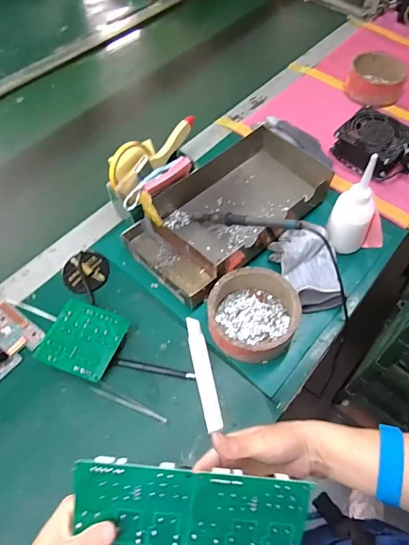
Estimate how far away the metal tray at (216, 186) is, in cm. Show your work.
Edge pixels: (151, 274), (301, 149)
Real size parallel to the image plane ≈ 32.1 cm
Apparent size = √((301 − 151)² + (274 − 149)²) = 195 px
Focal length ≈ 380 px
Distance from the camera = focal length × real size / apparent size = 380 × 32.1 / 195 = 62.6 cm
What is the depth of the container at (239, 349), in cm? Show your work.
Edge pixels: (254, 266), (254, 363)
Real size parallel to the image plane ≈ 13.6 cm
Apparent size = 363 − 266 = 97 px
Distance from the camera = focal length × real size / apparent size = 380 × 13.6 / 97 = 53.3 cm
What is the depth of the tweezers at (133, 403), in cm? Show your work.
Edge pixels: (90, 386), (167, 421)
Real size parallel to the image plane ≈ 10.9 cm
Apparent size = √((167 − 90)² + (421 − 386)²) = 85 px
Distance from the camera = focal length × real size / apparent size = 380 × 10.9 / 85 = 48.7 cm
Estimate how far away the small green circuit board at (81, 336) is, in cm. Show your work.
Edge pixels: (99, 307), (63, 371)
Real size parallel to the image plane ≈ 10.0 cm
Apparent size = √((99 − 63)² + (371 − 307)²) = 73 px
Distance from the camera = focal length × real size / apparent size = 380 × 10.0 / 73 = 52.1 cm
